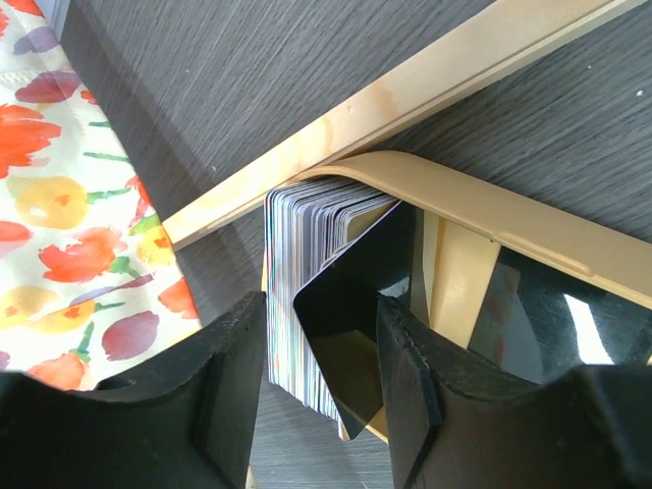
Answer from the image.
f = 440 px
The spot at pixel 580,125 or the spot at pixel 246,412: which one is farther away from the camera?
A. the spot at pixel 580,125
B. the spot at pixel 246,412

A

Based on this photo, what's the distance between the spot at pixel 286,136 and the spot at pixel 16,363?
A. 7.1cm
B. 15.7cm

B

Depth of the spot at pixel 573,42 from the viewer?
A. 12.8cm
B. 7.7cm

A

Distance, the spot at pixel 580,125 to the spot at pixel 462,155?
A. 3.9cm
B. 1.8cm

A

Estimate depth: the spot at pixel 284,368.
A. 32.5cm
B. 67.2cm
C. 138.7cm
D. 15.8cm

D

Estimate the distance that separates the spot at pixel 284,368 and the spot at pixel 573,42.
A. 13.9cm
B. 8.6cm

A

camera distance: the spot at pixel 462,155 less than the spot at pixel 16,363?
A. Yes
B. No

A

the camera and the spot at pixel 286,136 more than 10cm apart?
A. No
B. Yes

B

